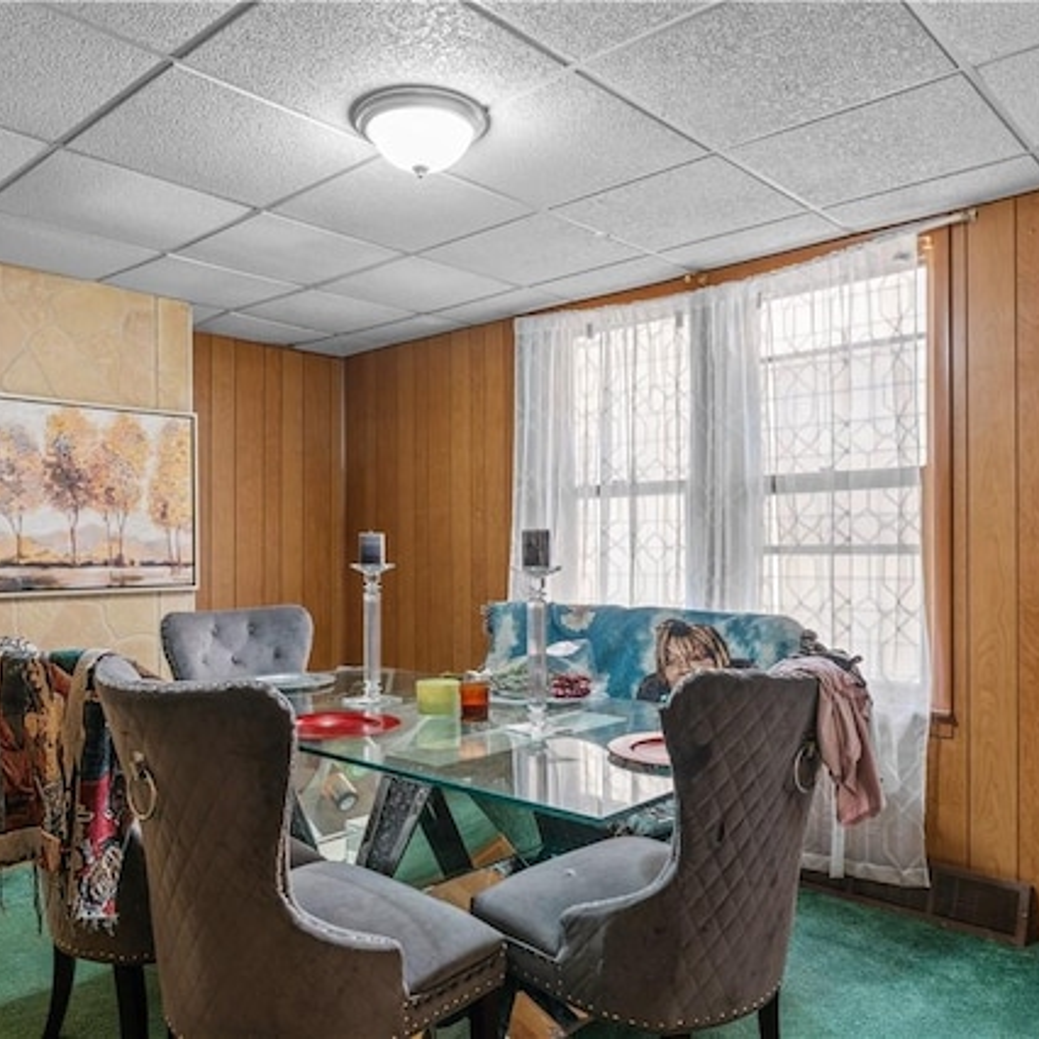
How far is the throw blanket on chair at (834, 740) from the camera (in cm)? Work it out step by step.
Edges: (802, 655), (877, 815)
True size ≈ 34.1 cm
Apparent size = sqrt((877 - 802)^2 + (815 - 655)^2) = 177 px
Focal length ≈ 920 px
Depth = focal length * true size / apparent size = 920 * 34.1 / 177 = 177.2 cm
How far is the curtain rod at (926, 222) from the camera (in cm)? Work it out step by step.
Edges: (888, 230), (978, 212)
True size ≈ 31.1 cm
Apparent size = sqrt((978 - 888)^2 + (230 - 212)^2) = 92 px
Depth = focal length * true size / apparent size = 920 * 31.1 / 92 = 311.0 cm
